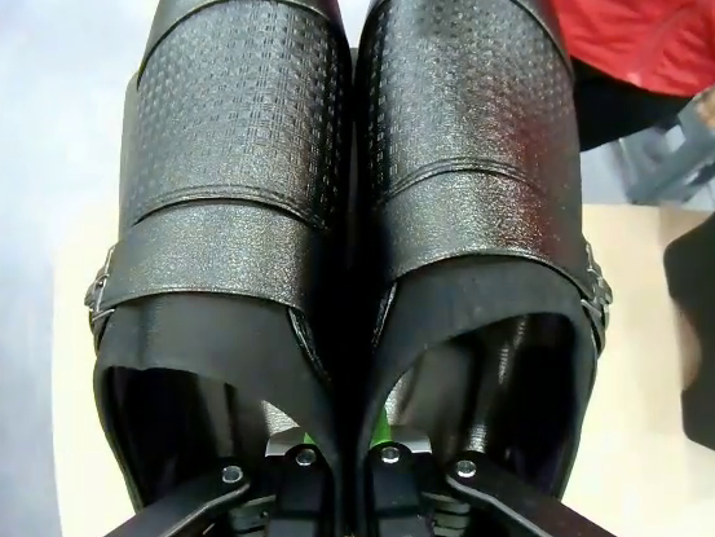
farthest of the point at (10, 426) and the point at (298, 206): the point at (10, 426)
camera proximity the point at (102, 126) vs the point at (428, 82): the point at (428, 82)
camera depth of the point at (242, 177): 12.5 cm
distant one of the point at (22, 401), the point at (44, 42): the point at (44, 42)
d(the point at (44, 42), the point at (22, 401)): 123.2 cm
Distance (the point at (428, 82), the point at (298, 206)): 5.7 cm
